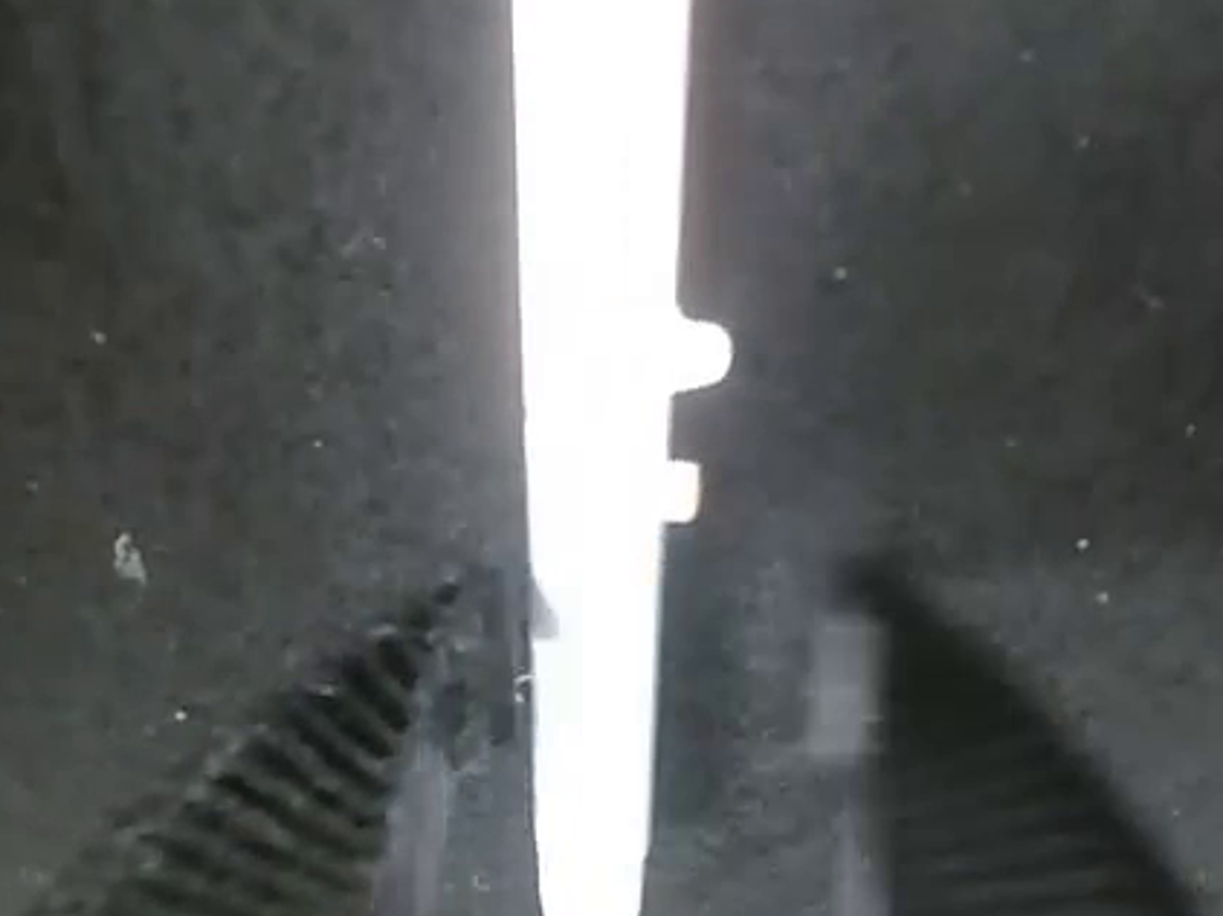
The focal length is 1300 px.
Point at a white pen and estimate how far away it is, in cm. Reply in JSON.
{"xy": [598, 186], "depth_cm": 10.9}
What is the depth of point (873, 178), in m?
0.107
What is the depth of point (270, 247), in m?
0.116
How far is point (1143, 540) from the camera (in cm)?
12.6
